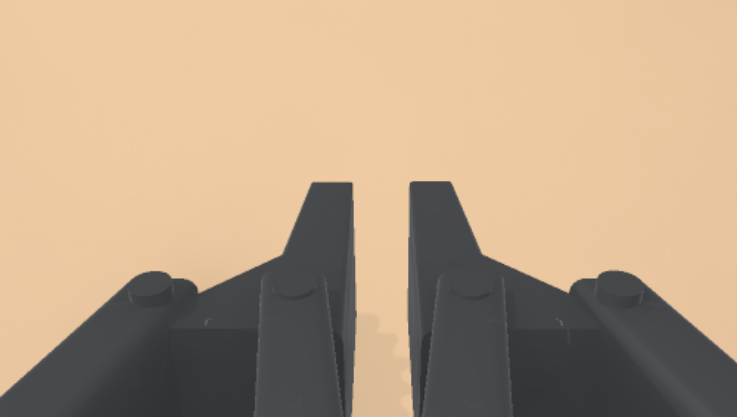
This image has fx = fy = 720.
Compute the depth of the spot at (27, 239) in camera coordinates.
Approximately 159 mm.

What's the depth to the spot at (42, 291)?
Approximately 160 mm.

Quick one: depth of the spot at (711, 277)?
Approximately 157 mm.

Please compute the straight-line distance between the spot at (80, 204) and the spot at (279, 145).
Approximately 47 mm.

depth from camera for the spot at (80, 204)
Approximately 159 mm.

